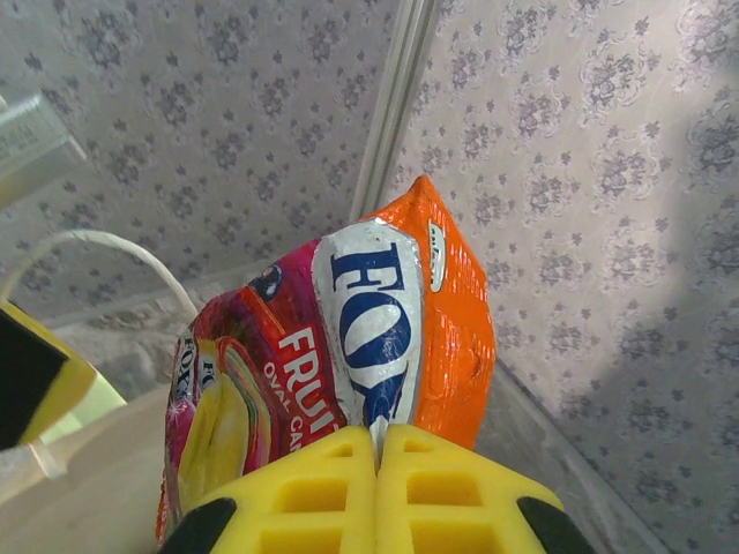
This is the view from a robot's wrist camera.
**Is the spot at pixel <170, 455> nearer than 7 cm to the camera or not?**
no

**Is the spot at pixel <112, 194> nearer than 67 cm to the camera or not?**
yes

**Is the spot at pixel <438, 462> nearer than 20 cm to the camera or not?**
yes

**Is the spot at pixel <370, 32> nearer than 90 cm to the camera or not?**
yes

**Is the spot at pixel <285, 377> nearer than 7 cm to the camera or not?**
no

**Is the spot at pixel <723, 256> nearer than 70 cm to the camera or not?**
yes

